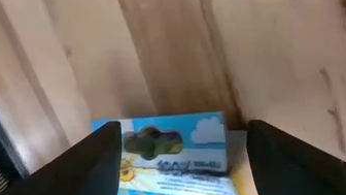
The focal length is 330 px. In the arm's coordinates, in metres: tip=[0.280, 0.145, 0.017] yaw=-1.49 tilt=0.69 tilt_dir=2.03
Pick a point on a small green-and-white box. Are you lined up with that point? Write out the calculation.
Small green-and-white box: pixel (180, 190)
Going straight down, the gripper lands at: (204, 117)
Gap right in the picture: about 0.001 m
Gap up in the picture: about -0.025 m
Picture right, in the arm's axes = (cos(yaw), sin(yaw)) = (cos(-1.49), sin(-1.49)) = (0.081, -0.997)
Picture up, in the arm's axes = (-sin(yaw), cos(yaw)) = (0.997, 0.081)
Move = gap right * picture right + gap up * picture up = 0.001 * (0.081, -0.997) + (-0.025) * (0.997, 0.081) = (-0.025, -0.003) m
Goal = tip + move = (0.280, 0.145) + (-0.025, -0.003) = (0.255, 0.142) m
Distance to move = sqrt((-0.025)^2 + (-0.003)^2) = 0.025 m
Lined up (within 0.02 m)? 0.025 >= 0.02, so no
